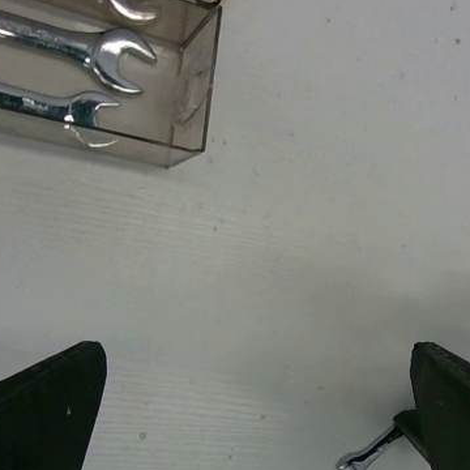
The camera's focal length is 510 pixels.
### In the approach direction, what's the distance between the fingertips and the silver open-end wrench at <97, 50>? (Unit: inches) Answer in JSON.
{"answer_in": 8.7}

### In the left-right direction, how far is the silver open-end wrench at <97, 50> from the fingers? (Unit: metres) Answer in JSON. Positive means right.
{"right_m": -0.100}

